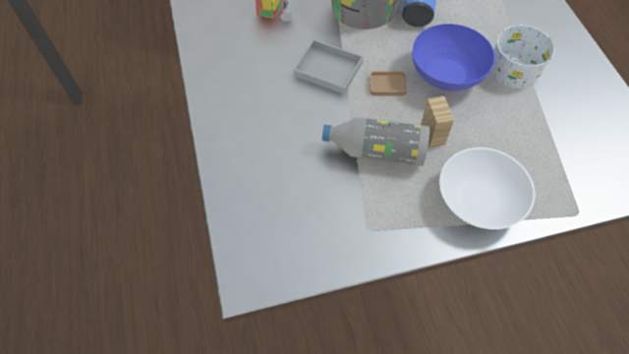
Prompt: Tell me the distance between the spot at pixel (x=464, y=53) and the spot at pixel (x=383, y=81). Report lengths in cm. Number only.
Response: 17.2

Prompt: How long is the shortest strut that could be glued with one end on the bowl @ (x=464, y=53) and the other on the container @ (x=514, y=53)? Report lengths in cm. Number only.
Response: 0.9

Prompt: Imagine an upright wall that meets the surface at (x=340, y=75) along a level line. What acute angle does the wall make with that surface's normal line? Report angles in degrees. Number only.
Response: 0

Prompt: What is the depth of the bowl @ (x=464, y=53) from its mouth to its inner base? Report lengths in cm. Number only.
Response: 5.7

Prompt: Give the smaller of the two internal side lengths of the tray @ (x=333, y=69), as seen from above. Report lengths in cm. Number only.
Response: 8.5

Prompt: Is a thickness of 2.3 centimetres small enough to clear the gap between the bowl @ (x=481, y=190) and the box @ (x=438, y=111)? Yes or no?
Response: yes

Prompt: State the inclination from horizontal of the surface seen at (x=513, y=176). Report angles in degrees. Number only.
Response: 54

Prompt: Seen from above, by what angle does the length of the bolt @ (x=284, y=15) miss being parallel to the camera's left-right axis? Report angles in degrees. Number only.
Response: 88

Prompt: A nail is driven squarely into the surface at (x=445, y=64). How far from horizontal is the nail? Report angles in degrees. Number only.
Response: 89

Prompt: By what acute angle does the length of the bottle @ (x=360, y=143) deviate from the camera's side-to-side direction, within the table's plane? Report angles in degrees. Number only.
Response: 10

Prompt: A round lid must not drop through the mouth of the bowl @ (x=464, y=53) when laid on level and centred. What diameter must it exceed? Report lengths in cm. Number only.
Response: 15.0

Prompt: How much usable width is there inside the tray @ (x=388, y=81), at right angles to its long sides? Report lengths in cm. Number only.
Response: 4.7

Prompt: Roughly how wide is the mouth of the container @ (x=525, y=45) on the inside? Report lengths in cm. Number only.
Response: 10.3

